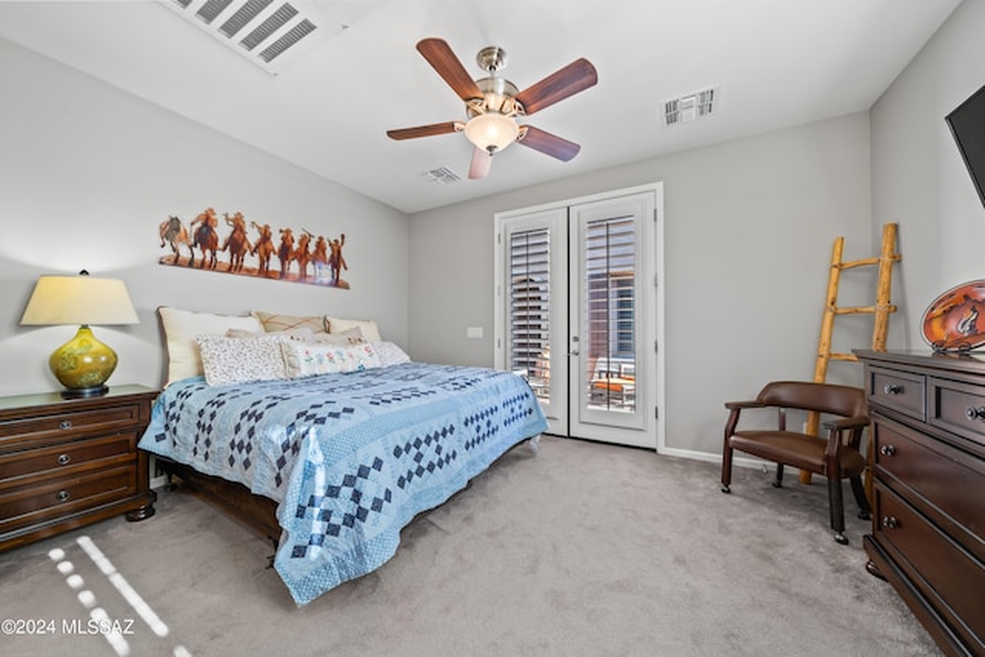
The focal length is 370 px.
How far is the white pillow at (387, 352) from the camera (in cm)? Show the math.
Edge pixels: (369, 342), (410, 362)
Physical size ~ 43.8 cm
Size in the image = sqrt((410 - 369)**2 + (362 - 342)**2) = 46 px
Distance from the camera = focal length * physical size / size in the image = 370 * 43.8 / 46 = 352.3 cm
